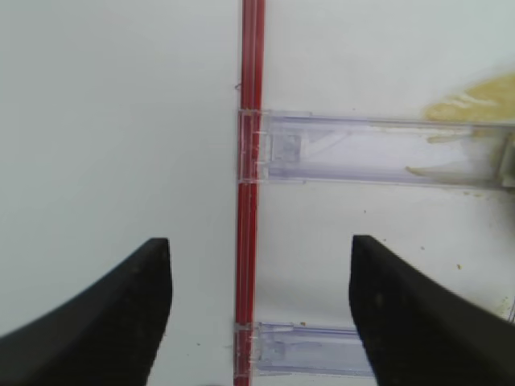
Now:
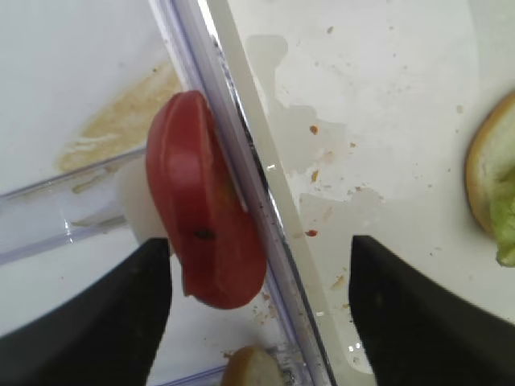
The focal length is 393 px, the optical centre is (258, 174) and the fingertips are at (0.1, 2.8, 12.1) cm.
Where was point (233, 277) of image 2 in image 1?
out of view
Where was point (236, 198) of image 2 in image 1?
out of view
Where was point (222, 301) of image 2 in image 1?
out of view
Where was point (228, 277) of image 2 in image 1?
out of view
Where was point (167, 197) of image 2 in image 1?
out of view
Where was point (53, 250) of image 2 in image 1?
[368, 185]
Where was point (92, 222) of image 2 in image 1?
[426, 174]
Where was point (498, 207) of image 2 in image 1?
out of view
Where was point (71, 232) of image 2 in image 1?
[399, 176]
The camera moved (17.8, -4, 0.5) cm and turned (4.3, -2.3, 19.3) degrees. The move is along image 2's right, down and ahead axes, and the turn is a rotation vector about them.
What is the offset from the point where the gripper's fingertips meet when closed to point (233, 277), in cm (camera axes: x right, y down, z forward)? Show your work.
In image 1: out of view, so can't triangulate
Estimated depth ≈ 15.1 cm
Right of the camera = (x - centre x) × depth / focal length = (233 - 258) × 15.1 / 393 = -1.0 cm
Down from the camera = (y - centre y) × depth / focal length = (277 - 174) × 15.1 / 393 = 4.0 cm
From the fingertips = (right, down, depth) - fingertips = (-1.0, 4.0, 15.1) - (0.1, 2.8, 12.1) = (-1.1, 1.2, 3.0) cm
Between the fingers? no
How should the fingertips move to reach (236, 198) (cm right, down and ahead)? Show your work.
In image 1: out of view, so can't triangulate
Estimated depth ≈ 16.6 cm
Right of the camera = (x - centre x) × depth / focal length = (236 - 258) × 16.6 / 393 = -0.9 cm
Down from the camera = (y - centre y) × depth / focal length = (198 - 174) × 16.6 / 393 = 1.0 cm
From the fingertips = (right, down, depth) - fingertips = (-0.9, 1.0, 16.6) - (0.1, 2.8, 12.1) = (-1.0, -1.8, 4.5) cm
Between the fingers? no
